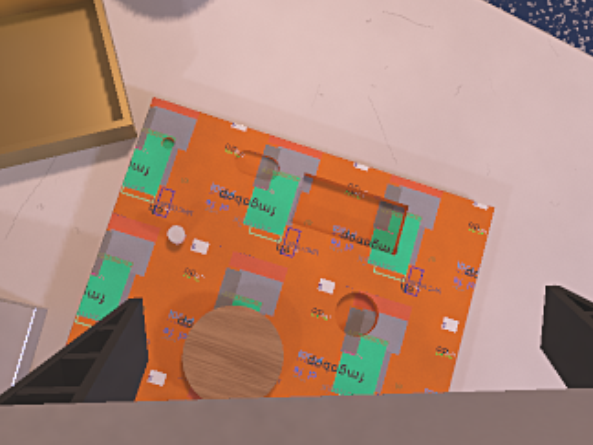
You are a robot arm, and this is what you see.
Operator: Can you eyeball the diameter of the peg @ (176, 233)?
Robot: 0.009 m
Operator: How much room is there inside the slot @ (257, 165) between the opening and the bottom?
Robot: 0.003 m
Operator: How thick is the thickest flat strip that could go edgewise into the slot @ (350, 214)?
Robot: 0.029 m
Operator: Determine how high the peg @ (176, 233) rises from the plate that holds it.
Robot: 0.008 m
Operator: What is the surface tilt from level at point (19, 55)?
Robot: 0 degrees
